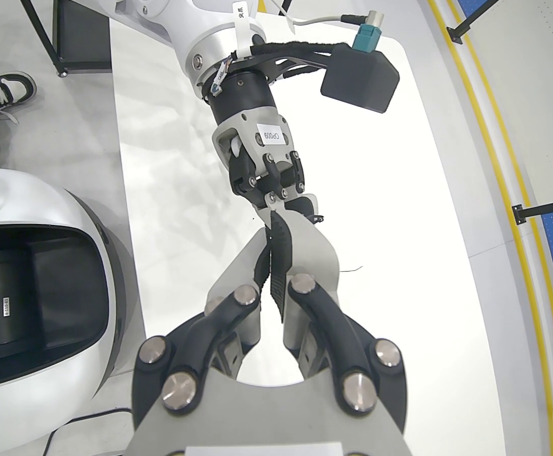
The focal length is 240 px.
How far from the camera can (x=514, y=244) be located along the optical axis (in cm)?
135.6

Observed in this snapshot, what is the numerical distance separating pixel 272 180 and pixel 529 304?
1914 millimetres

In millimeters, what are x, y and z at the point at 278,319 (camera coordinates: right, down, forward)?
(0, 128, 342)

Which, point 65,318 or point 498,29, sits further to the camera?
point 498,29

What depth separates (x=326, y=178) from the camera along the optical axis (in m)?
0.40

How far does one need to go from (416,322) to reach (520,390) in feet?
4.99

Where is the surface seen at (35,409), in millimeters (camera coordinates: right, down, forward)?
(-470, 356, 452)

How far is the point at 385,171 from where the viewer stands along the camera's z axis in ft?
1.47

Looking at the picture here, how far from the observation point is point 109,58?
0.81m

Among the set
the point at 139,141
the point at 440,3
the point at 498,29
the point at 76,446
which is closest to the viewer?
the point at 139,141

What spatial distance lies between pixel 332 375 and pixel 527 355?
6.430 feet

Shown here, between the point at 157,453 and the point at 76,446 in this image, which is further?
the point at 76,446

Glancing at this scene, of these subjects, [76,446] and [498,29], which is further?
[498,29]

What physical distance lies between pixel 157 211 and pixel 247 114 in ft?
0.62

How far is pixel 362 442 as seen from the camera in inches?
2.09

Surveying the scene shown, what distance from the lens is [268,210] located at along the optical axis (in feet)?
0.69

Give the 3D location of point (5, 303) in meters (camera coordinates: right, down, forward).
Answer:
(-0.564, 0.160, 0.483)

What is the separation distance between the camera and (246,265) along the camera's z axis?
4.08 inches

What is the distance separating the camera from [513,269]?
1.32 metres

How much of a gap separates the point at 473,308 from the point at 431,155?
31.6 centimetres

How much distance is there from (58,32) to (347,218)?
1.19 metres

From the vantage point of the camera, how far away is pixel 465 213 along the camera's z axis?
1.25 metres

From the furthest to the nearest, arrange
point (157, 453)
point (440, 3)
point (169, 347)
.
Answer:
point (440, 3)
point (169, 347)
point (157, 453)
